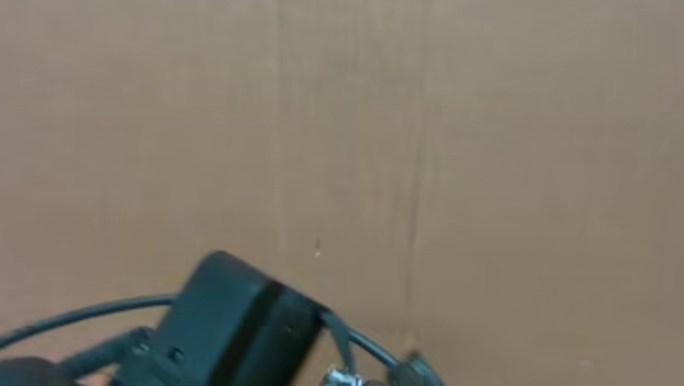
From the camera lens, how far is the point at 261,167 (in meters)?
0.60

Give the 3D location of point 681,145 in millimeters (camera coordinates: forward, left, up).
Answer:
(508, -296, 42)

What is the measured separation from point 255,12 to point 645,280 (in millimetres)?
452

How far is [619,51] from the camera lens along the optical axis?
478 mm

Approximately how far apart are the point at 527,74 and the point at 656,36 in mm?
105

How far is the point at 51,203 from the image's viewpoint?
0.68m

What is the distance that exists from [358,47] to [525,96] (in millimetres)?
150

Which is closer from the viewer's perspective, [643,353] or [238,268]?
[238,268]

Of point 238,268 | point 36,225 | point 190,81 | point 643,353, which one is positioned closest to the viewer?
point 238,268

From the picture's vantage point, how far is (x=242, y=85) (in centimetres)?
56.2

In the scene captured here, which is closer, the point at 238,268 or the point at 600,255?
the point at 238,268

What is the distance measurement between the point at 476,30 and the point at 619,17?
11.3 centimetres

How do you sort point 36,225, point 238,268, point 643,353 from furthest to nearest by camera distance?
point 36,225 > point 643,353 > point 238,268

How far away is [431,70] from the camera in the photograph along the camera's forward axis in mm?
519

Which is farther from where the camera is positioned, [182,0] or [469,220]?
[469,220]

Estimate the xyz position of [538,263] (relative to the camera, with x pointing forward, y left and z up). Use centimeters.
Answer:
(60.0, -19.8, -7.1)

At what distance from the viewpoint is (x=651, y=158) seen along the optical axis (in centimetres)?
51.9

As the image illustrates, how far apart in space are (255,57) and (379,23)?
11.6cm

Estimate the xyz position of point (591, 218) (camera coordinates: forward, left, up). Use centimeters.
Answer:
(56.3, -23.8, -2.4)

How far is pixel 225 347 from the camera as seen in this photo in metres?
0.24

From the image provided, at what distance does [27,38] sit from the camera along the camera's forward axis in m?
0.58

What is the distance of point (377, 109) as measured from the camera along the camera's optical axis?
21.58 inches

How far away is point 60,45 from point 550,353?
0.58m
